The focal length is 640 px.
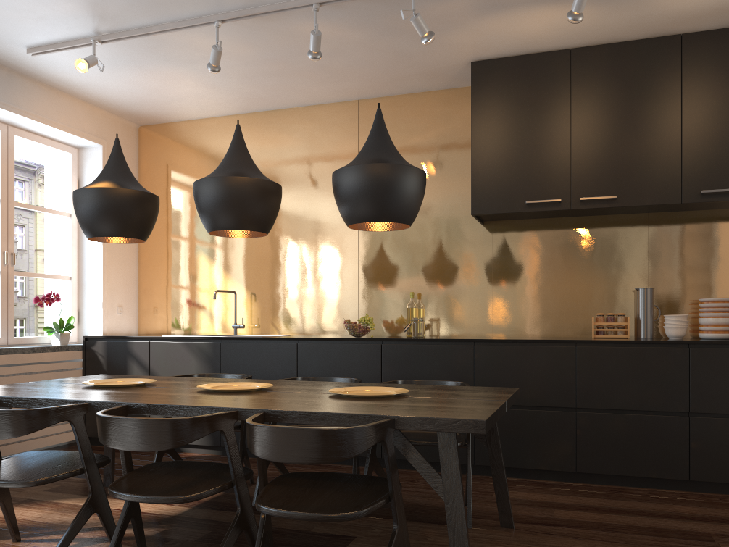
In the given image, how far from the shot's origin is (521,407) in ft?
13.2

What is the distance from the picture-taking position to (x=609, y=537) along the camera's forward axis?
2878mm

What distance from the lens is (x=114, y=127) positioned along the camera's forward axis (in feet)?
18.6

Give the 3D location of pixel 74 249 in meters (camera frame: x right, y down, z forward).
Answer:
(-2.46, -0.20, 5.47)

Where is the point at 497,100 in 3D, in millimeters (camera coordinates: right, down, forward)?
(898, -1164, 4426)

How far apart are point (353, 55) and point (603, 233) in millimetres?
2137

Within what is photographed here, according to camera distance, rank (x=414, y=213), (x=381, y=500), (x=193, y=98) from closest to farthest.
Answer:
1. (x=381, y=500)
2. (x=414, y=213)
3. (x=193, y=98)

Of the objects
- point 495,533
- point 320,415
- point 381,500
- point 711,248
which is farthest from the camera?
point 711,248

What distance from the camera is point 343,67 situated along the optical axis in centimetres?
463

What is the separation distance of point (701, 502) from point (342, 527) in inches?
79.2

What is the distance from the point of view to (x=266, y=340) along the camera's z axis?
4643mm

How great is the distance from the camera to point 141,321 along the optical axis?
5.83m

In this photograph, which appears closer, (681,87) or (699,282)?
(681,87)

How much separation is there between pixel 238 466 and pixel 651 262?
11.0ft

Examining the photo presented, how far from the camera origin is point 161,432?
213cm

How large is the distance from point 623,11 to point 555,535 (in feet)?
9.65

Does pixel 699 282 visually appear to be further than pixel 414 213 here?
Yes

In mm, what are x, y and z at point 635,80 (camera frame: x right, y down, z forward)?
(1713, -1216, 4143)

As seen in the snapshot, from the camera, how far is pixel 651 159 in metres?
4.08

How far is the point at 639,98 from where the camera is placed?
4.13 metres

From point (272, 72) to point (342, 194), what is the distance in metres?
2.37

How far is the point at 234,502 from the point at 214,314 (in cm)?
238
